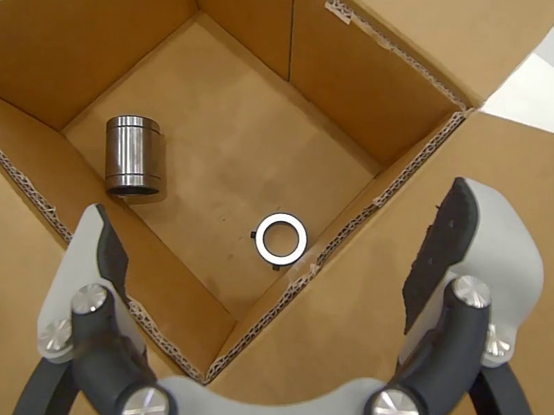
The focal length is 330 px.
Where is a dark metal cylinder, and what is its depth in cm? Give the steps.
Position in the image: (132, 155)
Opposite edges: (106, 156), (158, 156)
Apparent span = 158 - 106 = 52 px
Physical span ≈ 4.7 cm
Depth = focal length · physical span / apparent span = 330 · 4.7 / 52 = 29.8 cm
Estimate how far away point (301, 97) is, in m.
0.371
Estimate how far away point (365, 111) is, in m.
0.296
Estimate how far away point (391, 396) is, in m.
0.058
